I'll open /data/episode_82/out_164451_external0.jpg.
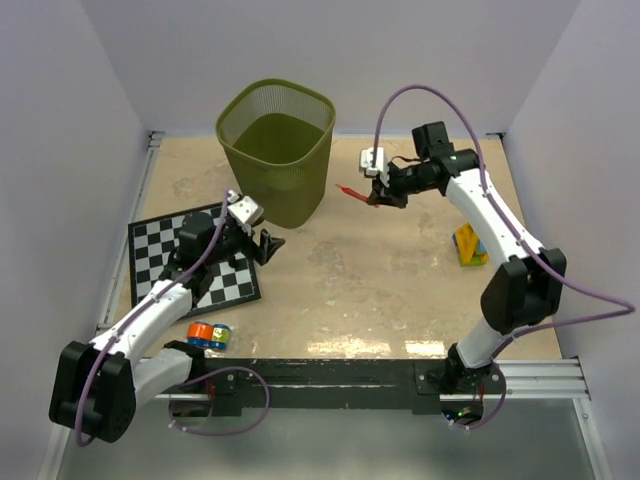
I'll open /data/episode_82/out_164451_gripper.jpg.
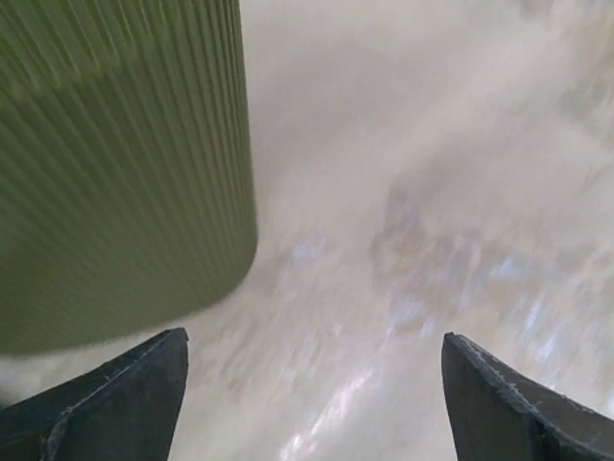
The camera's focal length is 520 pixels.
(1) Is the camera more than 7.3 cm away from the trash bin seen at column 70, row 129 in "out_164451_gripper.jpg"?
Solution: yep
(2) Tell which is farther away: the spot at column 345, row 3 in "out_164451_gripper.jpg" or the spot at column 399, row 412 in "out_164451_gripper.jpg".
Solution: spot at column 345, row 3 in "out_164451_gripper.jpg"
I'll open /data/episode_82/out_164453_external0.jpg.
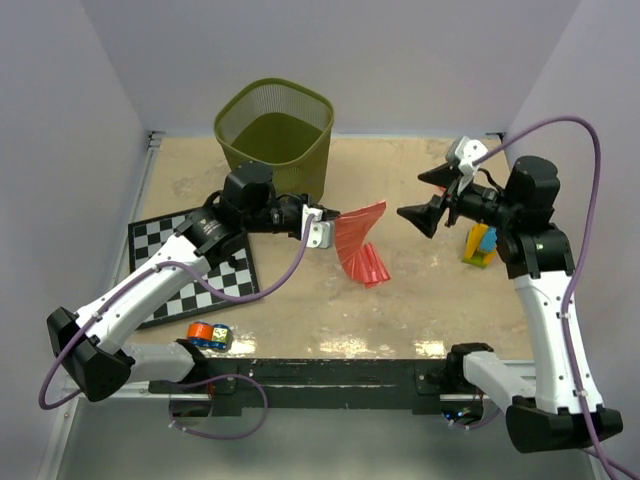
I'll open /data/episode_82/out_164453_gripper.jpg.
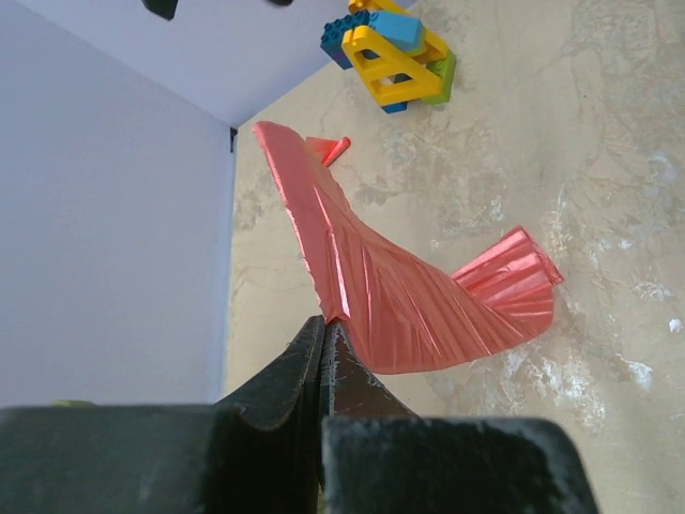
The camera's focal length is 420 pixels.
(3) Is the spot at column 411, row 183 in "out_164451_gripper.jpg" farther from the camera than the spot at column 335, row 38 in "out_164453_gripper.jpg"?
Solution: nope
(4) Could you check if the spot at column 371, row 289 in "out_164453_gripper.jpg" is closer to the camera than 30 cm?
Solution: yep
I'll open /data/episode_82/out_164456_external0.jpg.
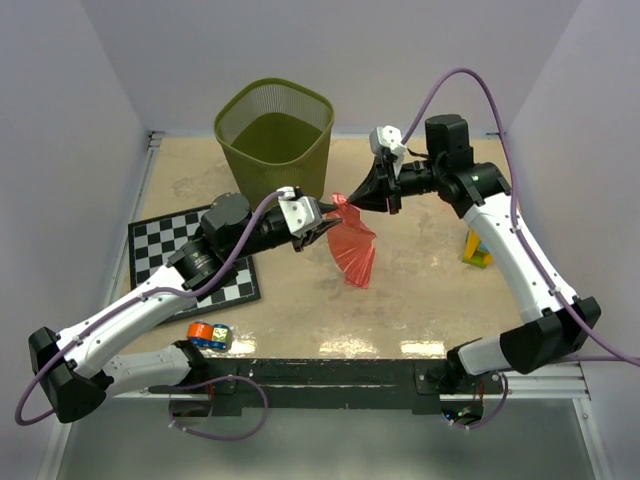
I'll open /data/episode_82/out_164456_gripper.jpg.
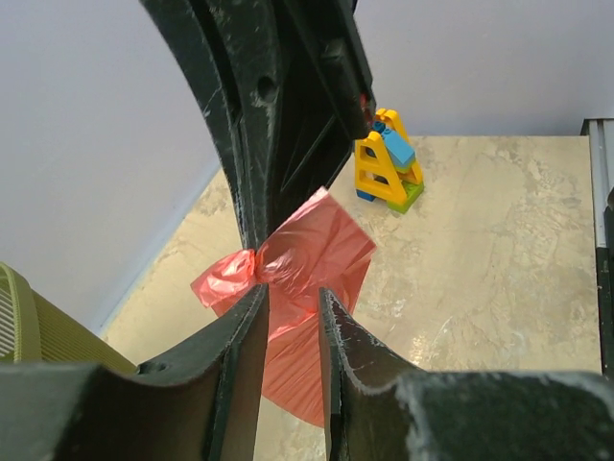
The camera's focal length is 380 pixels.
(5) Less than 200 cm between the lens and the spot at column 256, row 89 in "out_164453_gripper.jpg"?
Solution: yep
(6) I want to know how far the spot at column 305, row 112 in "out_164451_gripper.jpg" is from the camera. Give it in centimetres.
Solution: 40.6
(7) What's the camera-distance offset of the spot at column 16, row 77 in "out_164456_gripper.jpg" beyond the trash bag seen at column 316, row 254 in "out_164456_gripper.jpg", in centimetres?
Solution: 36.5
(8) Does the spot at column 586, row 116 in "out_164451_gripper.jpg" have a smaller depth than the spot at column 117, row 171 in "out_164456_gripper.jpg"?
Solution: yep
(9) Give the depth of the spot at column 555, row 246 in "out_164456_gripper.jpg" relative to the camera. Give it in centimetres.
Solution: 50.0
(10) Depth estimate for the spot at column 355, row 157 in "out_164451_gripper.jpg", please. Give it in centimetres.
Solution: 38.2
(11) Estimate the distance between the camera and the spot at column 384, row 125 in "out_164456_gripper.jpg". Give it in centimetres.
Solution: 54.9
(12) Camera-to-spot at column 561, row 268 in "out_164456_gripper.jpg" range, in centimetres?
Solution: 47.8
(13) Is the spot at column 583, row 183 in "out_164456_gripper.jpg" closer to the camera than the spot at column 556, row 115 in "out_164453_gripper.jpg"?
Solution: nope
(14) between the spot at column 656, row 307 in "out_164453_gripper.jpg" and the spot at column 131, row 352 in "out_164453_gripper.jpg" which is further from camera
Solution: spot at column 131, row 352 in "out_164453_gripper.jpg"
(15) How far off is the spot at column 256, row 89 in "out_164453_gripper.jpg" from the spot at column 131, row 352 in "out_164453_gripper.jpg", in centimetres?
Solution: 52.2
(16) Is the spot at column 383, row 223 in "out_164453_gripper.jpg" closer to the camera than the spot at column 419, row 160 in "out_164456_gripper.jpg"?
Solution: yep
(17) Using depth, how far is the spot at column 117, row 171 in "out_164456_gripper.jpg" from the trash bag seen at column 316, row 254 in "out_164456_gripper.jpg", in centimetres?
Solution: 64.0
